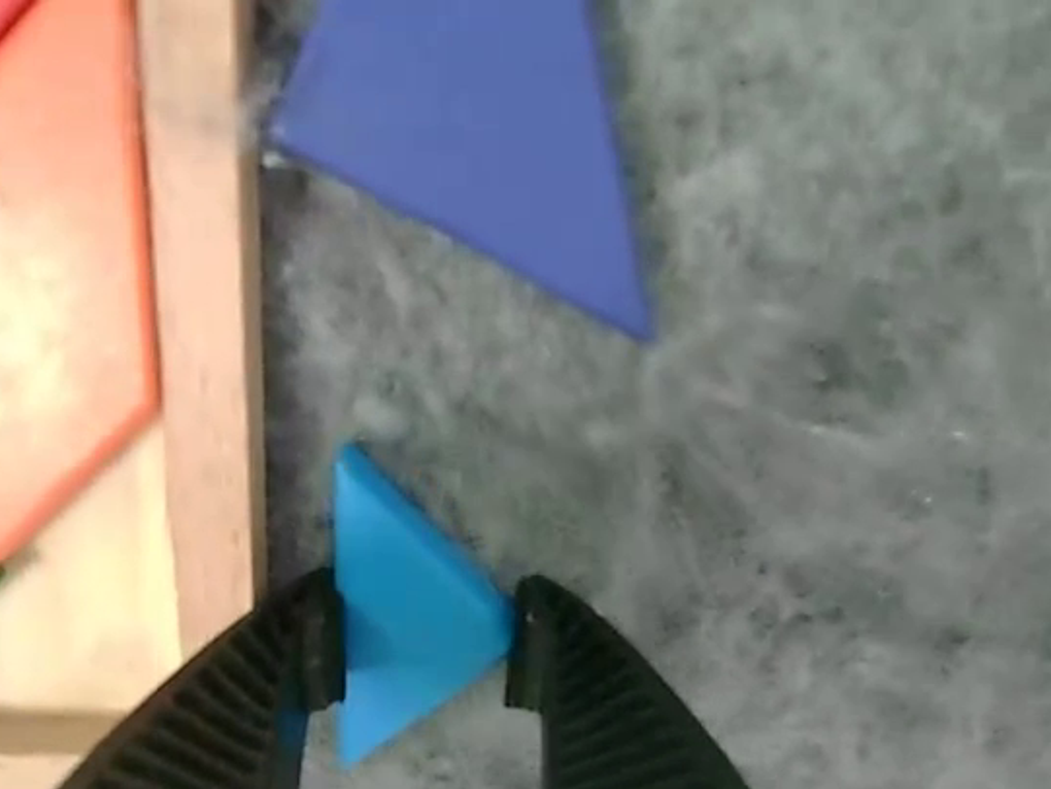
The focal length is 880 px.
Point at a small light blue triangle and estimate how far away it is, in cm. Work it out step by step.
Pixel: (401, 585)
Edge pixels: (345, 605), (506, 602)
Apparent size = √((506 - 345)² + (605 - 602)²) = 161 px
Physical size ≈ 2.3 cm
Depth = focal length · physical size / apparent size = 880 · 2.3 / 161 = 12.6 cm
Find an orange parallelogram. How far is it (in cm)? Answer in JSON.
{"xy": [20, 292], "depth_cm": 10.5}
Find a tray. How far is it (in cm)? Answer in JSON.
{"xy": [201, 292], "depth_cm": 10.3}
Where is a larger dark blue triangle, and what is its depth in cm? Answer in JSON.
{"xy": [467, 137], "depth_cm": 10.1}
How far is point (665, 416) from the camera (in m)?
0.117
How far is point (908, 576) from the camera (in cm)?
12.7
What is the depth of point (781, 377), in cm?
11.5
